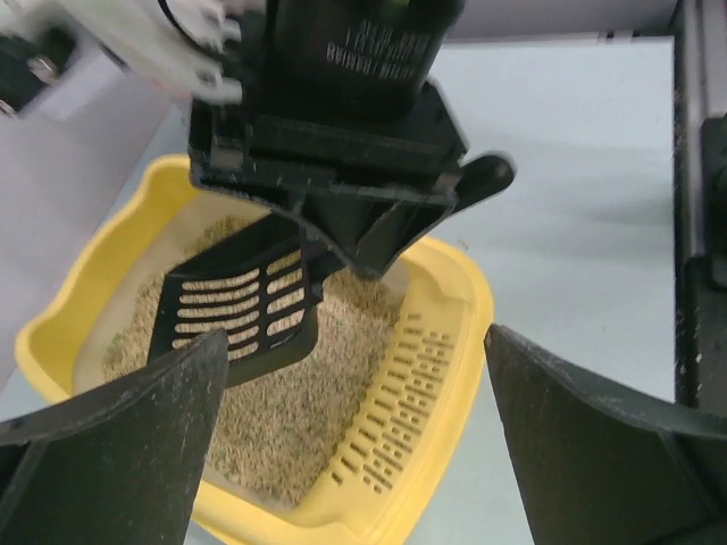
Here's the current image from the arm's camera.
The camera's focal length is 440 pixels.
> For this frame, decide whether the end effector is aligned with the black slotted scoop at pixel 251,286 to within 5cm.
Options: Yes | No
No
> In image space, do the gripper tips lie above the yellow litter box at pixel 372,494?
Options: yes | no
yes
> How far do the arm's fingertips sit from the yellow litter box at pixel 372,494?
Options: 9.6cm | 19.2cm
19.2cm
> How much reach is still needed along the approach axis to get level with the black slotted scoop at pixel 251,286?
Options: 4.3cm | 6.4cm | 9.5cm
9.5cm
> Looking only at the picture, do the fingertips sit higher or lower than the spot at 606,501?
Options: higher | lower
higher
